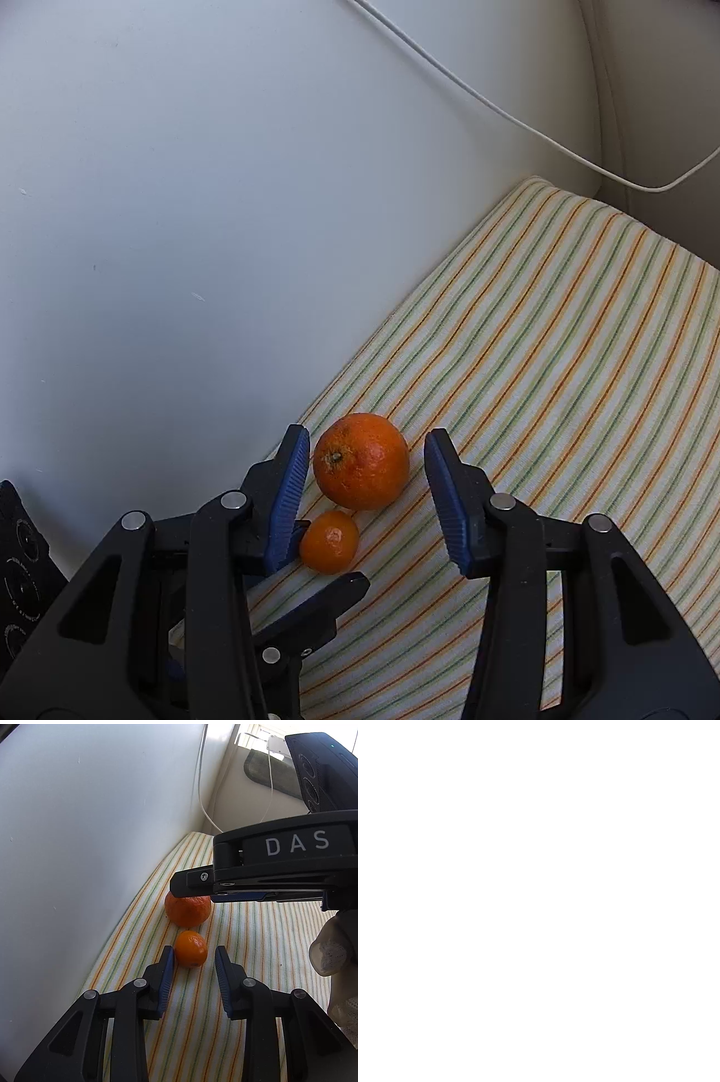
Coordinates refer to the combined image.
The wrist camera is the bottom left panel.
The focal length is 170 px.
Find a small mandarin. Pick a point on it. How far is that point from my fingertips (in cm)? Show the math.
Where the fingertips would meet: at (195, 950), depth ≈ 13.1 cm
Small mandarin: at (191, 949), depth ≈ 11.4 cm
Forward = object depth - fingertip depth = 11.4 - 13.1 = -1.7 cm
Right of the fingertips ≈ -0.2 cm
Down from the fingertips ≈ -0.5 cm
Straight-line distance = √(forward² + right² + down²) = √((-1.7)² + (-0.2)² + (-0.5)²) = 1.8 cm
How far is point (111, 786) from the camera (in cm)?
6.0
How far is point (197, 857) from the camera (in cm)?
21.3
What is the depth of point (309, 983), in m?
0.129
